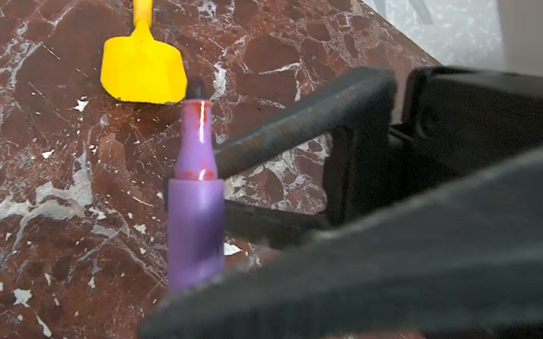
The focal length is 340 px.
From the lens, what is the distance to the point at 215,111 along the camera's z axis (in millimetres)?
309

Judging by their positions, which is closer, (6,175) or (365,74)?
(365,74)

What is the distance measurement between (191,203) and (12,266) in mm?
179

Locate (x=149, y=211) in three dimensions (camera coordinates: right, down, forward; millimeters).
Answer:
(-91, 29, 239)

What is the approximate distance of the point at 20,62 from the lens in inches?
9.73

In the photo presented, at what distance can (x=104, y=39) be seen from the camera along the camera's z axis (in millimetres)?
295

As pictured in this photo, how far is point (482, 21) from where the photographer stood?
53.0cm

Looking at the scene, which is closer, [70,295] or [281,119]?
[281,119]

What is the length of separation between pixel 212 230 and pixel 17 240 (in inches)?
7.23

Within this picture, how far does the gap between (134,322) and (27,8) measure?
27.6 centimetres

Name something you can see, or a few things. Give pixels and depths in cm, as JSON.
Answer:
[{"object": "yellow spatula", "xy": [142, 71], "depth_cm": 28.2}, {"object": "purple pen", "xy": [196, 228], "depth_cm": 8.4}]

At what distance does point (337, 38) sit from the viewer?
0.442 m

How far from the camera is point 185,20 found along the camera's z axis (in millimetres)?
350

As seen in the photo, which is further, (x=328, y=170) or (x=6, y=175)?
(x=6, y=175)

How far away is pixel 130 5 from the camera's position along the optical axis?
1.074ft

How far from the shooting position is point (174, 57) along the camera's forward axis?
0.985ft

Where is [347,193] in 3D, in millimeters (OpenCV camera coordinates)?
(24, 8, 124)

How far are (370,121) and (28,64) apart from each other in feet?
0.903
